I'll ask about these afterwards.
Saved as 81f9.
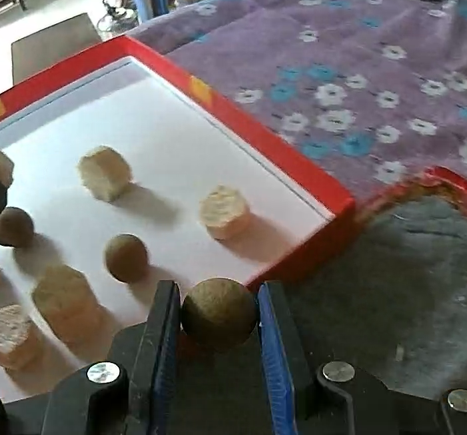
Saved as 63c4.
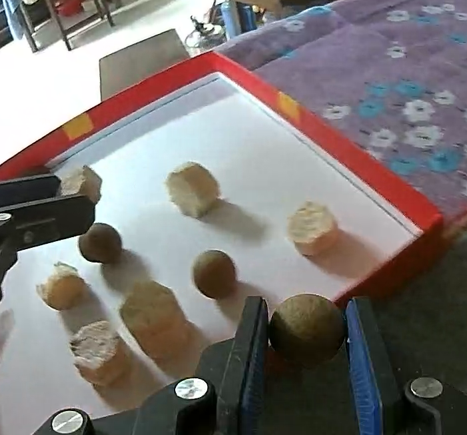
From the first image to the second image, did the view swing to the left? yes
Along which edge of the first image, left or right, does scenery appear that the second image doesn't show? right
